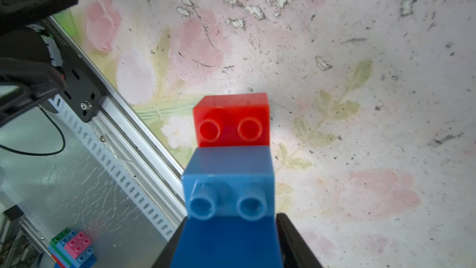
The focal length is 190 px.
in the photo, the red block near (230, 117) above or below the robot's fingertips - Above.
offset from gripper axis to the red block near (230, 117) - Left: 2 mm; up: 46 mm.
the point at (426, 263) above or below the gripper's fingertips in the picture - Below.
